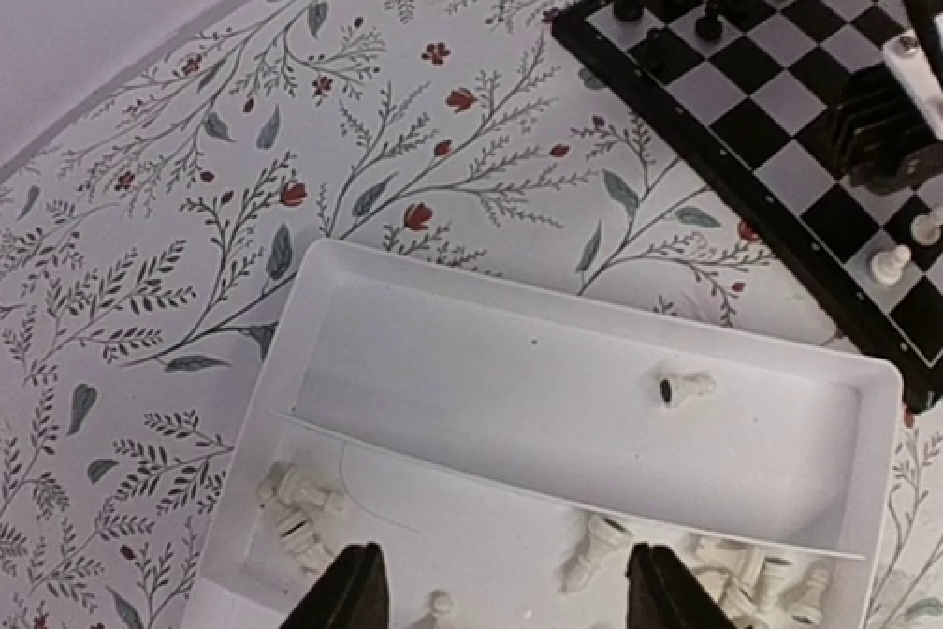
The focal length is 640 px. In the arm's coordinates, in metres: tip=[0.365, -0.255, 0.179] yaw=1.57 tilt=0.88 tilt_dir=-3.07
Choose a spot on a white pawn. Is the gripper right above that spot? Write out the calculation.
White pawn: at (887, 264)
Spot straight below the gripper: (546, 544)
Error right in the image: about 0.162 m
Error up in the image: about 0.109 m
Image right, in the arm's axes = (cos(yaw), sin(yaw)) = (cos(1.57), sin(1.57)) = (0.001, 1.000)
Image up, in the arm's axes = (-sin(yaw), cos(yaw)) = (-1.000, 0.001)
Move = error right * image right + error up * image up = 0.162 * (0.001, 1.000) + 0.109 * (-1.000, 0.001) = (-0.109, 0.162) m
Target = tip + move = (0.365, -0.255) + (-0.109, 0.162) = (0.256, -0.093) m
Distance to move = sqrt((-0.109)^2 + 0.162^2) = 0.195 m
Lined up (within 0.02 m)? 0.195 >= 0.02, so no
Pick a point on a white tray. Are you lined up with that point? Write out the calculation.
White tray: at (507, 386)
Spot straight below the gripper: (546, 544)
Error right in the image: about -0.015 m
Error up in the image: about 0.070 m
Image right, in the arm's axes = (cos(yaw), sin(yaw)) = (cos(1.57), sin(1.57)) = (0.001, 1.000)
Image up, in the arm's axes = (-sin(yaw), cos(yaw)) = (-1.000, 0.001)
Move = error right * image right + error up * image up = -0.015 * (0.001, 1.000) + 0.070 * (-1.000, 0.001) = (-0.070, -0.015) m
Target = tip + move = (0.365, -0.255) + (-0.070, -0.015) = (0.295, -0.270) m
Distance to move = sqrt((-0.070)^2 + (-0.015)^2) = 0.072 m
Lined up (within 0.02 m)? 0.072 >= 0.02, so no
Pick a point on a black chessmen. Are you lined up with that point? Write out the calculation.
Black chessmen: at (629, 8)
Spot straight below the gripper: (546, 544)
Error right in the image: about 0.056 m
Error up in the image: about 0.268 m
Image right, in the arm's axes = (cos(yaw), sin(yaw)) = (cos(1.57), sin(1.57)) = (0.001, 1.000)
Image up, in the arm's axes = (-sin(yaw), cos(yaw)) = (-1.000, 0.001)
Move = error right * image right + error up * image up = 0.056 * (0.001, 1.000) + 0.268 * (-1.000, 0.001) = (-0.268, 0.056) m
Target = tip + move = (0.365, -0.255) + (-0.268, 0.056) = (0.097, -0.199) m
Distance to move = sqrt((-0.268)^2 + 0.056^2) = 0.274 m
Lined up (within 0.02 m)? 0.274 >= 0.02, so no
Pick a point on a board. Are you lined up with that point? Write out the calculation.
Board: at (741, 100)
Spot straight below the gripper: (546, 544)
Error right in the image: about 0.109 m
Error up in the image: about 0.208 m
Image right, in the arm's axes = (cos(yaw), sin(yaw)) = (cos(1.57), sin(1.57)) = (0.001, 1.000)
Image up, in the arm's axes = (-sin(yaw), cos(yaw)) = (-1.000, 0.001)
Move = error right * image right + error up * image up = 0.109 * (0.001, 1.000) + 0.208 * (-1.000, 0.001) = (-0.208, 0.109) m
Target = tip + move = (0.365, -0.255) + (-0.208, 0.109) = (0.157, -0.146) m
Distance to move = sqrt((-0.208)^2 + 0.109^2) = 0.235 m
Lined up (within 0.02 m)? 0.235 >= 0.02, so no
